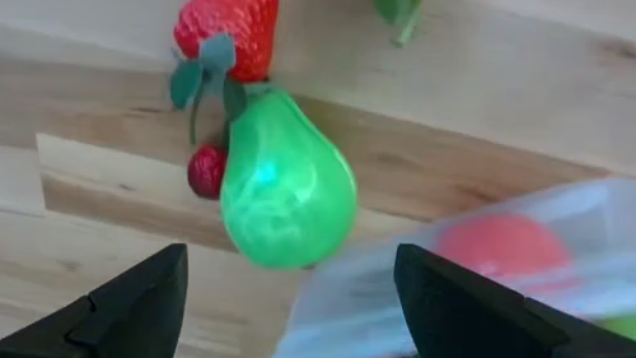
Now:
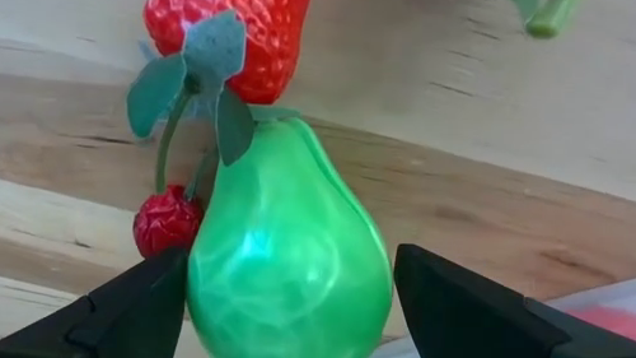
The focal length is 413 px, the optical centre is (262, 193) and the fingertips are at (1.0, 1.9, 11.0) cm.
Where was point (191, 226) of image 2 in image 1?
[220, 166]
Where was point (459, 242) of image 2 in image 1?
[397, 179]
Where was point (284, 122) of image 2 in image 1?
[269, 93]
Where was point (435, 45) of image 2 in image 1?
[367, 41]
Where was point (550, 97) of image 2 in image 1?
[446, 76]
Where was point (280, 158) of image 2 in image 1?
[270, 116]
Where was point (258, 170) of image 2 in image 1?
[257, 124]
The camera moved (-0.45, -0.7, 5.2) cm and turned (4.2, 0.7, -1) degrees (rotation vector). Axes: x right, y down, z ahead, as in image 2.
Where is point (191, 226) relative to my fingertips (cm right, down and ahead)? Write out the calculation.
In image 1: (220, 166)
Lens distortion: small
Without the rotation = (220, 166) rotated by (-4.2, -0.7, 1) degrees = (215, 196)
Shift in y = 196 - 226 = -30 px
Pixels from centre = 196 - 193 = 3 px
Depth = (focal length * move down - pixels from centre * move ahead) / shift = (413 * (-0.7) - 3 * 5.2) / (-30) = (-289.1 - 15.6) / (-30) = -304.7 / (-30) = 10.2 cm
Right of the camera = (x - centre x) * depth / focal length = (191 - 262) * 10.2 / 413 = -1.8 cm
Down from the camera = (y - centre y) * depth / focal length = (226 - 193) * 10.2 / 413 = 0.8 cm
From the fingertips = (right, down, depth) - fingertips = (-1.8, 0.8, 10.2) - (1.0, 1.9, 11.0) = (-2.8, -1.1, -0.8) cm
Would the fingertips close on that exact spot? maybe
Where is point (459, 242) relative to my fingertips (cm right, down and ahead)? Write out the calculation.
In image 1: (397, 179)
Lens distortion: small
Without the rotation = (397, 179) rotated by (-4.2, -0.7, 1) degrees = (391, 212)
Shift in x = 391 - 459 = -68 px
Pixels from centre = 391 - 262 = 129 px
Depth = (focal length * move right - pixels from centre * move ahead) / shift = (413 * (-0.45) - 129 * 5.2) / (-68) = (-185.85 - 670.8) / (-68) = -856.65 / (-68) = 12.6 cm
Right of the camera = (x - centre x) * depth / focal length = (459 - 262) * 12.6 / 413 = 6.0 cm
Down from the camera = (y - centre y) * depth / focal length = (242 - 193) * 12.6 / 413 = 1.5 cm
From the fingertips = (right, down, depth) - fingertips = (6.0, 1.5, 12.6) - (1.0, 1.9, 11.0) = (5.0, -0.4, 1.6) cm
Would the fingertips close on that exact spot? no
